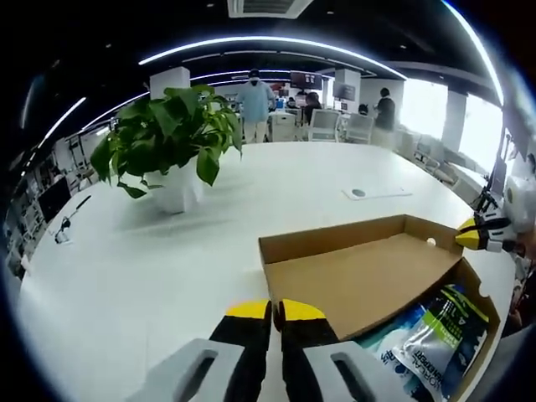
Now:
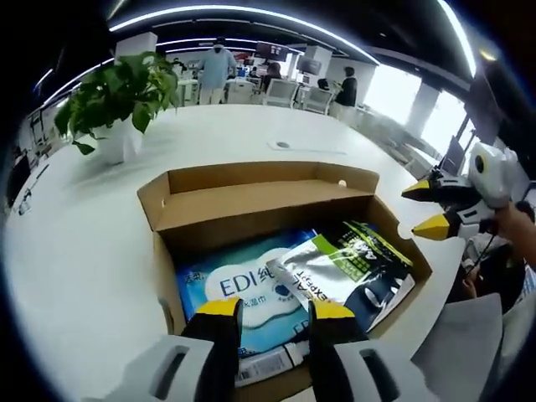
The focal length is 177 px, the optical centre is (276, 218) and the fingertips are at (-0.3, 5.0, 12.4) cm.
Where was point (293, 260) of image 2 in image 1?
[411, 341]
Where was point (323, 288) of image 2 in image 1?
[432, 361]
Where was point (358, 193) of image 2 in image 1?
[451, 257]
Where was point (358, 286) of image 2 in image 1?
[454, 353]
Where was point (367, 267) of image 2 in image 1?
[460, 333]
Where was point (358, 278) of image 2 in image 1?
[454, 346]
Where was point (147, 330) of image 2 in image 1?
out of view
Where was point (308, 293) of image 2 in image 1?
[421, 368]
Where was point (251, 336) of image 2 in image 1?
out of view
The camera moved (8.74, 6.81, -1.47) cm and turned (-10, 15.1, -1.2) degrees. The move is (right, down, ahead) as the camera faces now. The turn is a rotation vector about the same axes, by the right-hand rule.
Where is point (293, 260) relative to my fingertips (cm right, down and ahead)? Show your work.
Match in image 1: (411, 341)
Lens distortion: too large to triangulate
Estimated depth ≈ 18.0 cm
Right of the camera = (x − centre x) × depth / focal length = (293 − 276) × 18.0 / 177 = 1.7 cm
Down from the camera = (y − centre y) × depth / focal length = (260 − 218) × 18.0 / 177 = 4.3 cm
From the fingertips = (right, down, depth) − fingertips = (1.7, 4.3, 18.0) − (-0.3, 5.0, 12.4) = (2.0, -0.7, 5.6) cm
Is that point where the fingertips would close? no
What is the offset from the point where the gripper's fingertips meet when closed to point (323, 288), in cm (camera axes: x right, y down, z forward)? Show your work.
Match in image 1: (432, 361)
Lens distortion: too large to triangulate
Estimated depth ≈ 15.6 cm
Right of the camera ≈ 4.5 cm
Down from the camera ≈ 6.7 cm
From the fingertips = (right, down, depth) − fingertips = (4.5, 6.7, 15.6) − (-0.3, 5.0, 12.4) = (4.8, 1.7, 3.2) cm
Is that point where the fingertips would close? no
